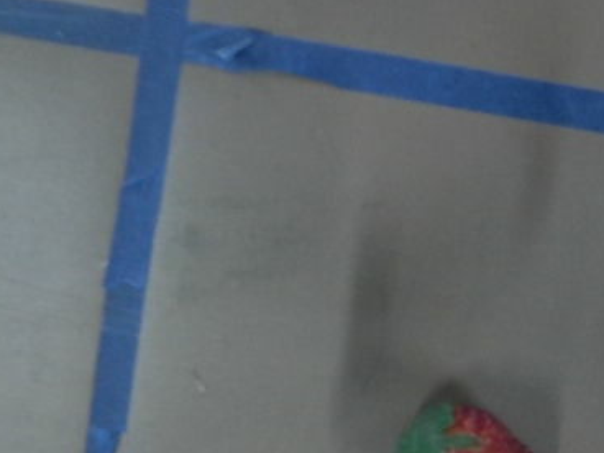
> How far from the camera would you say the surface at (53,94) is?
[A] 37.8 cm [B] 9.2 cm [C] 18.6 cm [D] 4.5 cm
C
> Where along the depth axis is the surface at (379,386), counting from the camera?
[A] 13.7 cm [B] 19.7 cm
B
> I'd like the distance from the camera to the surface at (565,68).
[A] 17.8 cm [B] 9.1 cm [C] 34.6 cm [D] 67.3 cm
A
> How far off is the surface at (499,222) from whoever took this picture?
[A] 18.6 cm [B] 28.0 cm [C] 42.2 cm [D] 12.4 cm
A
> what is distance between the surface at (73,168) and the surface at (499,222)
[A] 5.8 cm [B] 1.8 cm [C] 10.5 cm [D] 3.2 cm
C
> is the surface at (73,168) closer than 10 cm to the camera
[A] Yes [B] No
B
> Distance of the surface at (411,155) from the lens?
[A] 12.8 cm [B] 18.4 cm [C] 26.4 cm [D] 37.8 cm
B
